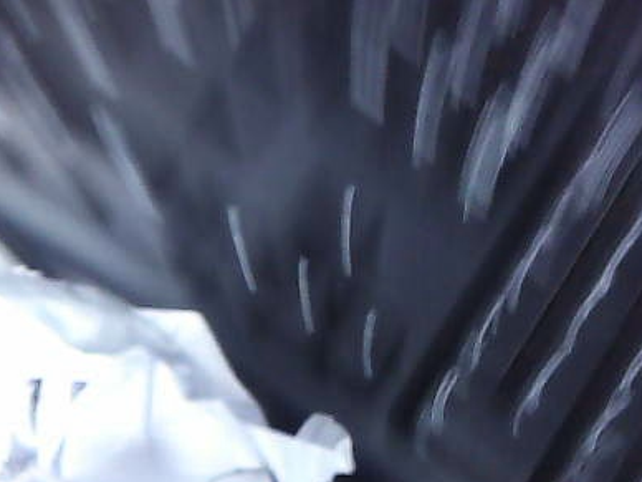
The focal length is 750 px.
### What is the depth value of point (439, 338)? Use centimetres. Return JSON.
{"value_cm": 19.3}

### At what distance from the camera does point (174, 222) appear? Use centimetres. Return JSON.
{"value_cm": 18.2}

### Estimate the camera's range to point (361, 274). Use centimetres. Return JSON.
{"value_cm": 19.0}

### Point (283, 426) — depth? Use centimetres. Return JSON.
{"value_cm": 18.6}

